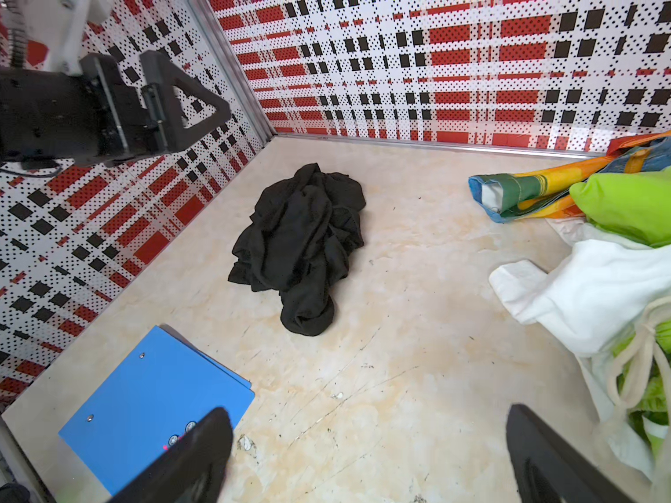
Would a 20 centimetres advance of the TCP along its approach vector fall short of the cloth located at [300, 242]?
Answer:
Yes.
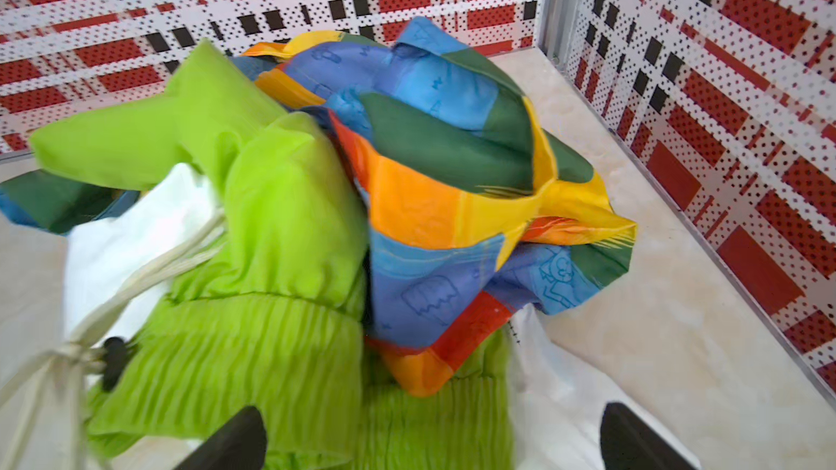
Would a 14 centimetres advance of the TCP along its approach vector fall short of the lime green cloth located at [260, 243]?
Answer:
No.
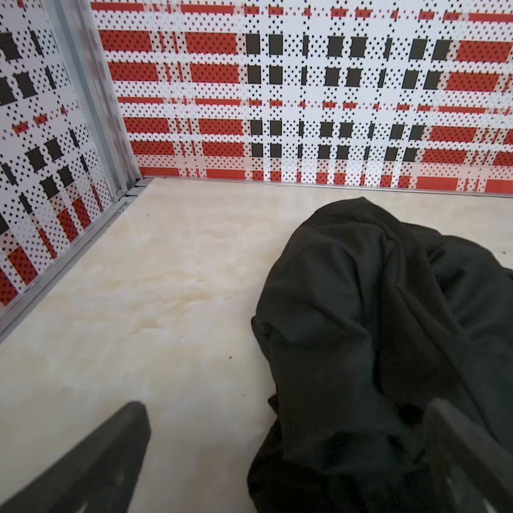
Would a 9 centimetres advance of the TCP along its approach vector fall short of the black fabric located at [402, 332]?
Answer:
No.
